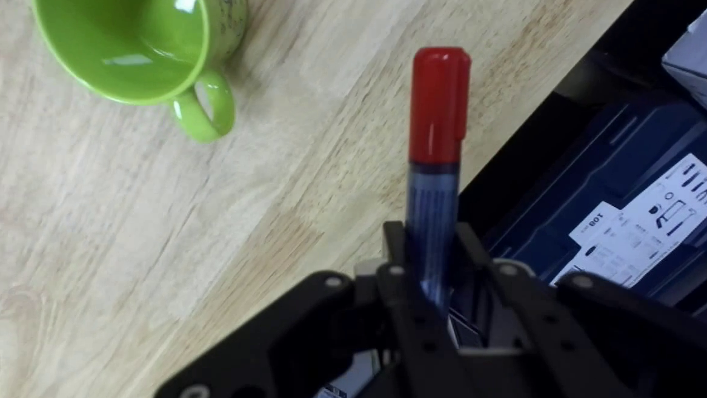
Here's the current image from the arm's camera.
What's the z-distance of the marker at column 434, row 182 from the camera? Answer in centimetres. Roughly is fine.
Around 15 centimetres.
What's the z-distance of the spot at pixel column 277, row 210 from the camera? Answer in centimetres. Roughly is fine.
Around 37 centimetres.
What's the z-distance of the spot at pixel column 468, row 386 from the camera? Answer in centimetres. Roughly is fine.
Around 8 centimetres.
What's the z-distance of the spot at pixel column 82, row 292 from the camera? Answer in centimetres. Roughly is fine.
Around 41 centimetres.
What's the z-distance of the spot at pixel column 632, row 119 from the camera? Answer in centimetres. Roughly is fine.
Around 58 centimetres.
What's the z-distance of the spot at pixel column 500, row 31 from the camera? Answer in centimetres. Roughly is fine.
Around 31 centimetres.
